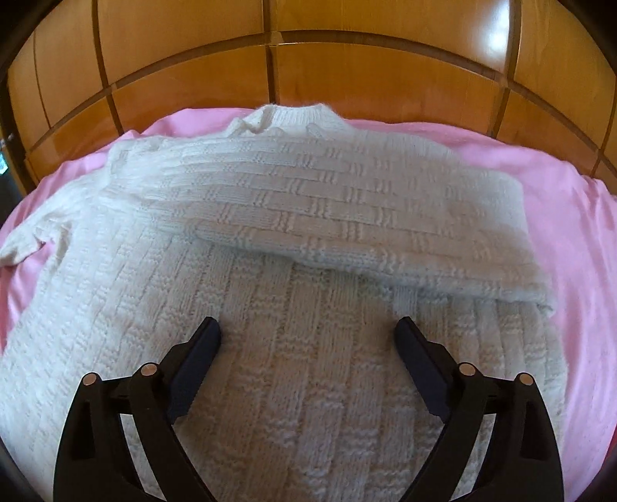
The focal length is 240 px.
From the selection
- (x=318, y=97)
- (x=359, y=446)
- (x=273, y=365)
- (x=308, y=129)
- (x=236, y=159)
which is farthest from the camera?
(x=318, y=97)

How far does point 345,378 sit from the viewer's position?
94 mm

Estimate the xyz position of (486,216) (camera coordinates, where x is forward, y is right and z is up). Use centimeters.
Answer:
(13.6, 12.8, 2.9)

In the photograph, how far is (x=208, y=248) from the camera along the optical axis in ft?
0.442

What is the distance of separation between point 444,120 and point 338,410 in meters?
0.422

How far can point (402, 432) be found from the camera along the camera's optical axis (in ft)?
0.249

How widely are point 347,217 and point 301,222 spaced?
0.026 m

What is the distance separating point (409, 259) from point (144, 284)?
0.151 meters

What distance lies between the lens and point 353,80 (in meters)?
0.291

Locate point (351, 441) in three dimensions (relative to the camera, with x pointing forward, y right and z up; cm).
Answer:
(7.6, 1.7, -7.6)

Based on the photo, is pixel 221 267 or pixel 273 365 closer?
pixel 273 365

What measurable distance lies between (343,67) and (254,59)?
0.142 metres

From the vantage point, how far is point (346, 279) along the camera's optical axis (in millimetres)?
123

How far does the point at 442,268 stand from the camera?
10.7cm

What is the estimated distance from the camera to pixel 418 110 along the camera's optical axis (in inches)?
11.99

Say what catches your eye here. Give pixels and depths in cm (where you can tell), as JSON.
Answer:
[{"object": "glossy wooden panelled headboard", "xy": [308, 58], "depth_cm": 27.1}, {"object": "pink sheet", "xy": [578, 239]}, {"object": "cream knitted sweater", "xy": [293, 347], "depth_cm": 10.3}]

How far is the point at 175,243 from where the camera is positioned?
0.450 feet

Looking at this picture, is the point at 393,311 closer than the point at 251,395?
No
